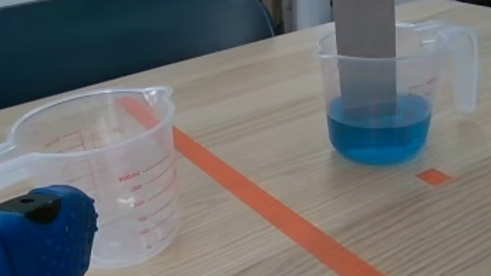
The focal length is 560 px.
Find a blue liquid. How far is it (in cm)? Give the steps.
Position in the image: (383, 133)
Edge pixels: (330, 133), (429, 128)
Apparent size = sqrt((429 - 330)**2 + (133 - 128)**2) = 99 px
Actual size ~ 7.5 cm
Distance from the camera = focal length * actual size / apparent size = 560 * 7.5 / 99 = 42.4 cm
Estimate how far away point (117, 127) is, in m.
0.351
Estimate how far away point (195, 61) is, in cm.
69.8
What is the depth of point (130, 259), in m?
0.338
